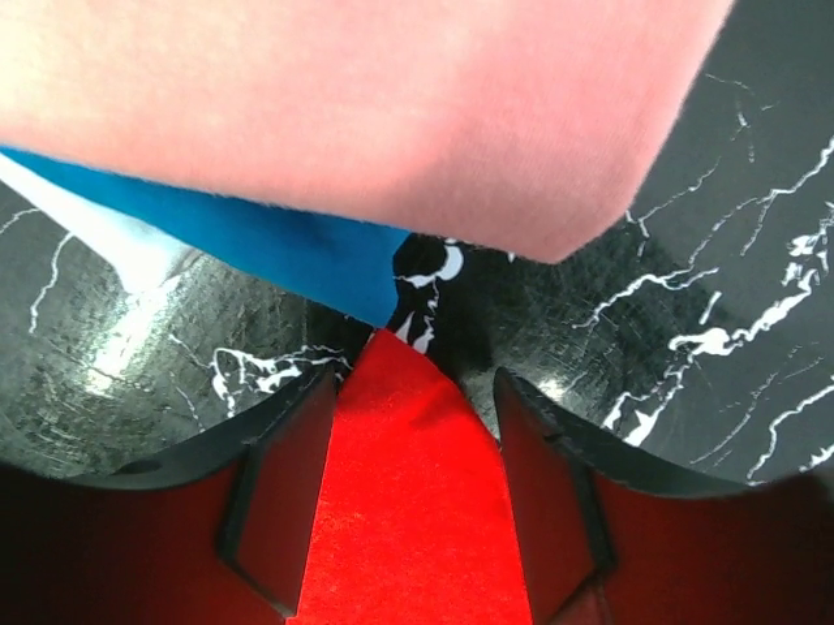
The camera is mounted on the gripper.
What is the distance that the fingertips are from the red cloth near column 415, row 546?
Options: 0.06 meters | 0.14 meters
Answer:
0.06 meters
